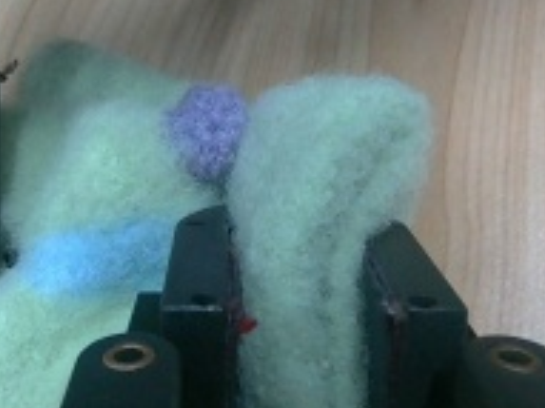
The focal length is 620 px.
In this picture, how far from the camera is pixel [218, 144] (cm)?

about 10.1 cm

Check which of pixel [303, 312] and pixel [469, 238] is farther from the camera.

pixel [469, 238]

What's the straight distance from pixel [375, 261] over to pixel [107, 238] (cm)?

about 4.2 cm

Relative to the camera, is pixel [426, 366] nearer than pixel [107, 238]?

yes

